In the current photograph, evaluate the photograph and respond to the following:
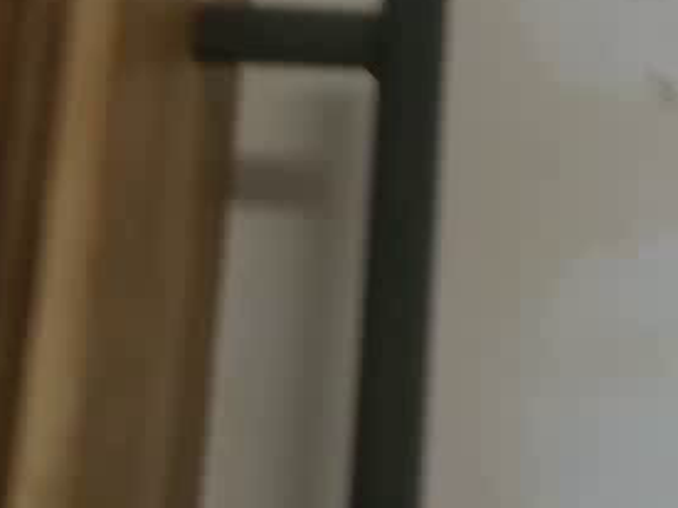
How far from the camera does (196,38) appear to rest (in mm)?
328

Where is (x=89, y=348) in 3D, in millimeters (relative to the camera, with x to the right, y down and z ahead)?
(-43, 16, 260)

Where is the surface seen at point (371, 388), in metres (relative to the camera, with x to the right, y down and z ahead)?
(0.006, 0.027, 0.296)

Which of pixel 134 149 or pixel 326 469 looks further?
pixel 326 469

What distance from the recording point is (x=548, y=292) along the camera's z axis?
1.217 ft

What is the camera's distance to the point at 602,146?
38.1 cm

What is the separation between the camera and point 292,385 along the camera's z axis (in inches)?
14.57

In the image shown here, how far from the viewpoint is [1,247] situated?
0.247m

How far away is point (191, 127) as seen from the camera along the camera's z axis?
33.0 centimetres

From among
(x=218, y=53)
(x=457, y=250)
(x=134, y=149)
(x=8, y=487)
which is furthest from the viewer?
(x=457, y=250)

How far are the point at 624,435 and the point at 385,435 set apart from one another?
3.51 inches

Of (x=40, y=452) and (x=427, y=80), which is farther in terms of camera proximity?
(x=427, y=80)

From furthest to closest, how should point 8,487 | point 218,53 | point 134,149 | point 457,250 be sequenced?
point 457,250 > point 218,53 > point 134,149 > point 8,487

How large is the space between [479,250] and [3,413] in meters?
0.165

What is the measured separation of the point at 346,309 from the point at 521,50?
0.084 meters

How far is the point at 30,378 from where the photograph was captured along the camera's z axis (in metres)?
0.243

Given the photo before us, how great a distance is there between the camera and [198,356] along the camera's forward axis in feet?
1.154

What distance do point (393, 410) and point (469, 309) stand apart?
0.083 metres

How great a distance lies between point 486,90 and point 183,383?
0.378ft

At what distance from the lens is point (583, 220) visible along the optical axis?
0.376 m

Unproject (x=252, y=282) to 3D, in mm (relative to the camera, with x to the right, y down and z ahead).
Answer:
(-22, 7, 380)
